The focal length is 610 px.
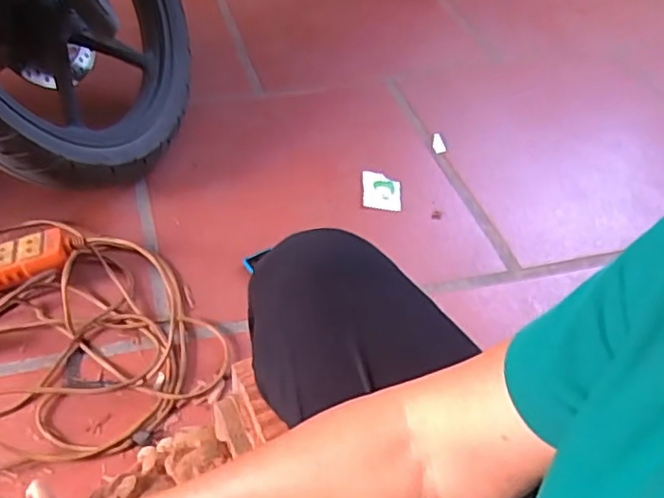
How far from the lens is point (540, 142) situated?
1.161 m

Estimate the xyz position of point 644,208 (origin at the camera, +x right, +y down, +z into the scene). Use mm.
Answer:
(517, -67, 1100)

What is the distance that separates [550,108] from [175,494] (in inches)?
42.33

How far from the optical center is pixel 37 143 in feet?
2.471

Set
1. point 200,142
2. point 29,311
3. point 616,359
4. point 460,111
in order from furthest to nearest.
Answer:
point 460,111 > point 200,142 > point 29,311 > point 616,359

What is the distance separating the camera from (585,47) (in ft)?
4.828

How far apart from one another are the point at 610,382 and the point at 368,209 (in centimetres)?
74.6

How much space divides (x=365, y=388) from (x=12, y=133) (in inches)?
22.78

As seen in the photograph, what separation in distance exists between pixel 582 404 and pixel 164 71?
0.928 meters

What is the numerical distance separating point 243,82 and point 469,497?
39.04 inches

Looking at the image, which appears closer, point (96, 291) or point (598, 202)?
point (96, 291)

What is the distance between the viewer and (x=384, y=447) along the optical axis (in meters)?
0.358

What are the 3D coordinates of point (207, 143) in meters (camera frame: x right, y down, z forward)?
(-0.223, -0.188, 1.074)

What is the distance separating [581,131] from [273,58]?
1.985 feet

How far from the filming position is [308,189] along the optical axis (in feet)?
3.413

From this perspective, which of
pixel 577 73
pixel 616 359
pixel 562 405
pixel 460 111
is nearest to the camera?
pixel 616 359

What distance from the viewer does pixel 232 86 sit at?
1179 millimetres

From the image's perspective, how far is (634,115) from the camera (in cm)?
129.8

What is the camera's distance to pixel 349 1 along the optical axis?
5.009 feet

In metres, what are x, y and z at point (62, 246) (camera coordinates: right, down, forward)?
(-0.352, -0.003, 0.765)

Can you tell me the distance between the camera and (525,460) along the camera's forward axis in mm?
317

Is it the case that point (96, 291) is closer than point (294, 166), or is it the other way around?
point (96, 291)
